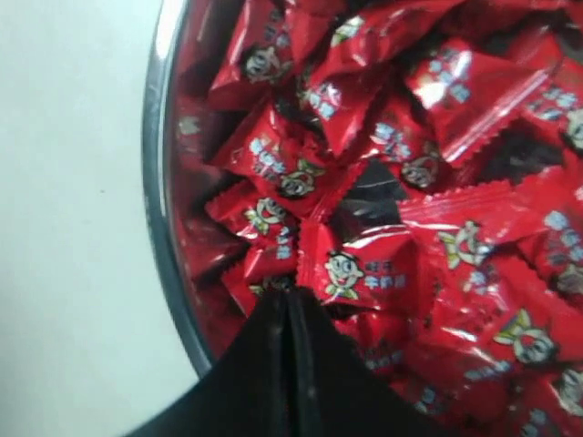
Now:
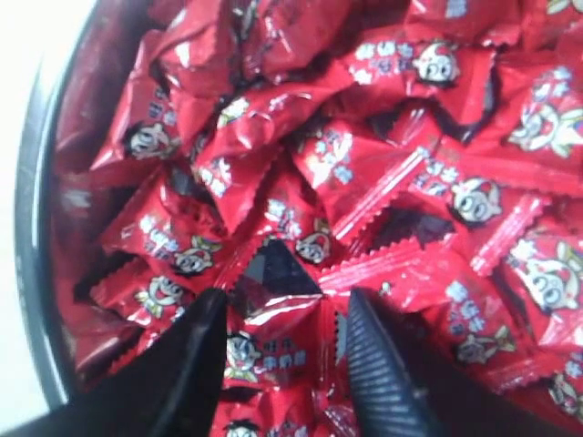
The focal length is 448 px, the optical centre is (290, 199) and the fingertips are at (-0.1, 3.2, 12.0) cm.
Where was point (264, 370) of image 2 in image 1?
[365, 289]
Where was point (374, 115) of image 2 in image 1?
[494, 31]
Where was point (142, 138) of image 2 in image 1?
[256, 61]
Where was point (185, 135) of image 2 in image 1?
[298, 55]
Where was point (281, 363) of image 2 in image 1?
[383, 284]
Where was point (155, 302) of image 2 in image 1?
[262, 220]
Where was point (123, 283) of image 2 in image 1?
[233, 202]
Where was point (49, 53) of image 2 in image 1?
out of view
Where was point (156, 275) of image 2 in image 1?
[262, 196]
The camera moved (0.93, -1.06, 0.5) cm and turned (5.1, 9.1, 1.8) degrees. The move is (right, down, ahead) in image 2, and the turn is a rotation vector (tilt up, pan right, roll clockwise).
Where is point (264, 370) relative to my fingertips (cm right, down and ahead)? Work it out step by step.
In image 1: (365, 289)
Lens distortion: small
Corrected for the turn = (365, 289) rotated by (-5.1, -9.1, -1.8) degrees = (297, 328)
Shift in y = 328 - 370 = -42 px
Pixels from centre = 328 - 199 = 129 px
Depth = (focal length * move down - pixels from centre * move ahead) / shift = (448 * (-1.06) - 129 * 0.5) / (-42) = (-474.88 - 64.5) / (-42) = -539.38 / (-42) = 12.8 cm
Right of the camera = (x - centre x) * depth / focal length = (264 - 290) * 12.8 / 448 = -0.7 cm
Down from the camera = (y - centre y) * depth / focal length = (370 - 199) * 12.8 / 448 = 4.9 cm
Offset = (right, down, depth) - fingertips = (-0.7, 4.9, 12.8) - (-0.1, 3.2, 12.0) = (-0.6, 1.7, 0.8) cm
If I closed now, would that point be between the fingertips? no
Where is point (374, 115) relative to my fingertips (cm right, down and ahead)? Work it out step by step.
In image 1: (494, 31)
Lens distortion: small
Corrected for the turn = (494, 31) rotated by (-5.1, -9.1, -1.8) degrees = (405, 78)
Shift in y = 78 - 115 = -37 px
Pixels from centre = 78 - 199 = -121 px
Depth = (focal length * move down - pixels from centre * move ahead) / shift = (448 * (-1.06) - (-121) * 0.5) / (-37) = (-474.88 - (-60.5)) / (-37) = -414.38 / (-37) = 11.2 cm
Right of the camera = (x - centre x) * depth / focal length = (374 - 290) * 11.2 / 448 = 2.1 cm
Down from the camera = (y - centre y) * depth / focal length = (115 - 199) * 11.2 / 448 = -2.1 cm
Offset = (right, down, depth) - fingertips = (2.1, -2.1, 11.2) - (-0.1, 3.2, 12.0) = (2.2, -5.3, -0.8) cm
If I closed now, would that point be between the fingertips? no
